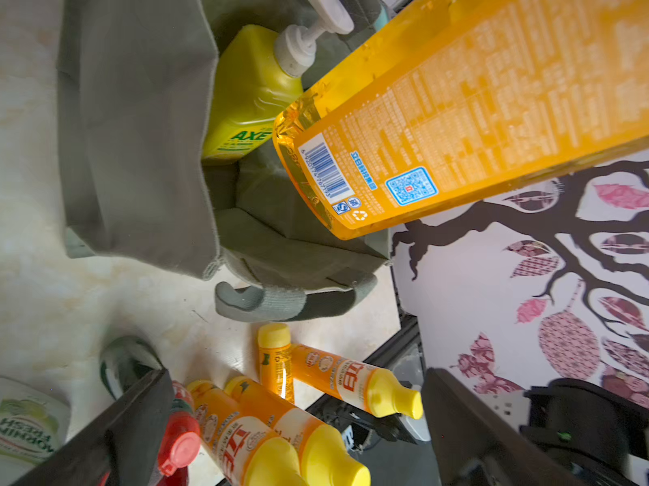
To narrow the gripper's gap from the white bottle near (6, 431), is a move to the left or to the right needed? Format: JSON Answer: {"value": "left"}
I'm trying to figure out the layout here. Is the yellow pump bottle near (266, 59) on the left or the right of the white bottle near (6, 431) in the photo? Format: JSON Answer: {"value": "right"}
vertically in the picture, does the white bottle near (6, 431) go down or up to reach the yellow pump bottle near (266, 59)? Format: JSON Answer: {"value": "up"}
